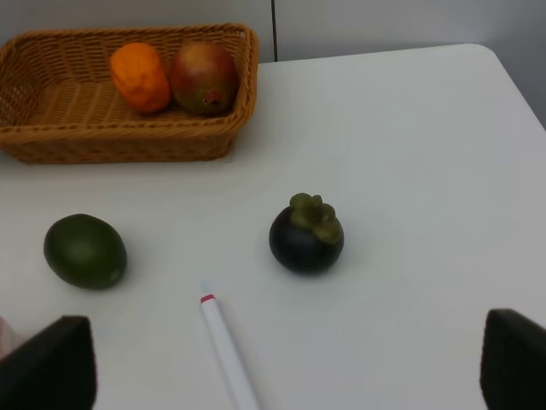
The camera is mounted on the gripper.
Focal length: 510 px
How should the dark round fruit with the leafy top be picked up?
Grip it gently around its sides, below the leafy cap, so it doesn't roll away.
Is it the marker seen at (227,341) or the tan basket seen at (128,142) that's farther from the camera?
The tan basket.
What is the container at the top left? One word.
Basket
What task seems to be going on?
A robot or hand-held gripper seems to be picking up fruit from the table, perhaps to put in the basket.
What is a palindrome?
A palindrome is a word or phrase that reads the same forwards and backwards.
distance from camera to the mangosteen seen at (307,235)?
Approximately 0.40 meters.
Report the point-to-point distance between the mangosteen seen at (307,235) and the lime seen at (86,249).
Approximately 0.17 meters.
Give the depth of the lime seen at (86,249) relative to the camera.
Approximately 0.41 meters.
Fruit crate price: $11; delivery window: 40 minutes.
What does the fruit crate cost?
$11
